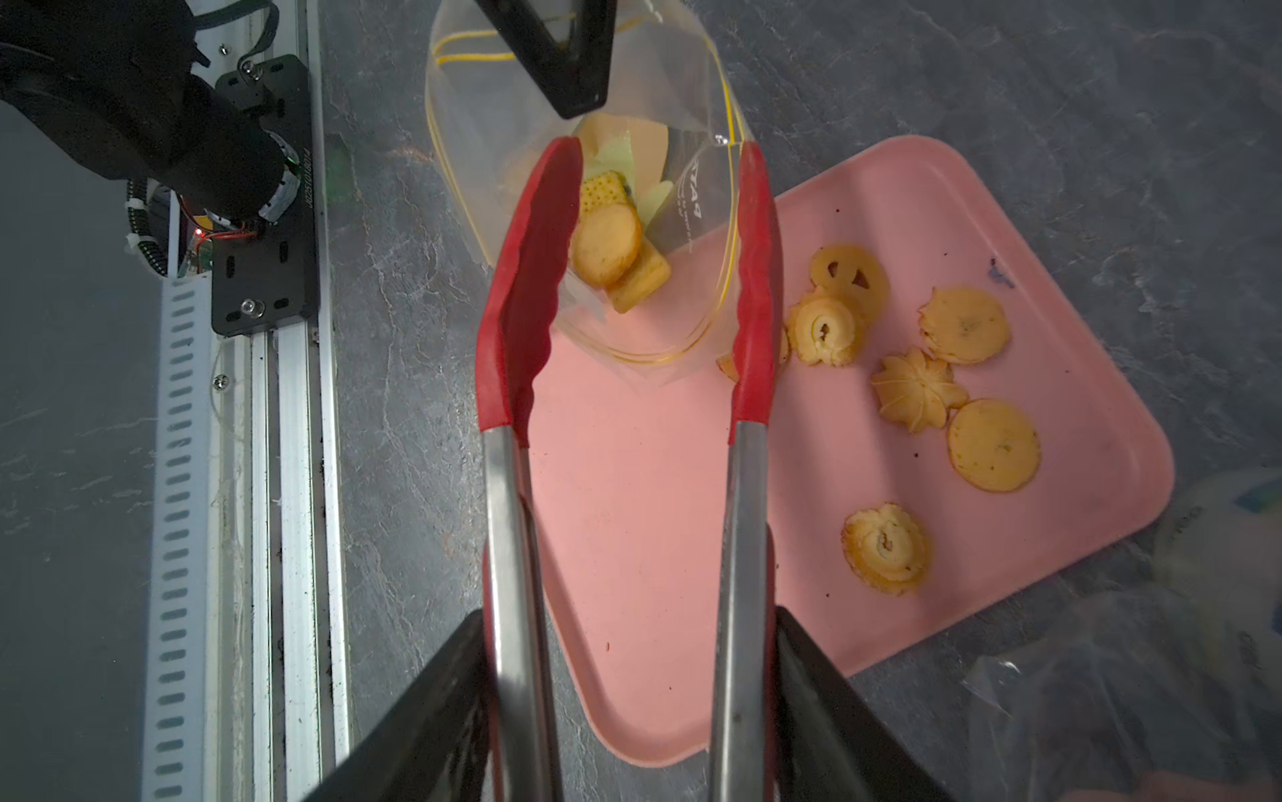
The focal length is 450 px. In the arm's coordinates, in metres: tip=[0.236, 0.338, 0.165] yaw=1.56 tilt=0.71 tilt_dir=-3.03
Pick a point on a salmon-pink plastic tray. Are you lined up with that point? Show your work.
Salmon-pink plastic tray: at (625, 449)
Spot straight below the gripper: (660, 562)
Gap right in the picture: about -0.021 m
Gap up in the picture: about 0.056 m
Picture right, in the arm's axes = (cos(yaw), sin(yaw)) = (cos(1.56), sin(1.56)) = (0.011, 1.000)
Picture up, in the arm's axes = (-sin(yaw), cos(yaw)) = (-1.000, 0.011)
Move = gap right * picture right + gap up * picture up = -0.021 * (0.011, 1.000) + 0.056 * (-1.000, 0.011) = (-0.056, -0.020) m
Goal = tip + move = (0.236, 0.338) + (-0.056, -0.020) = (0.180, 0.318) m
Length of the move = sqrt((-0.056)^2 + (-0.020)^2) = 0.059 m
Lined up (within 0.02 m)? 0.059 >= 0.02, so no
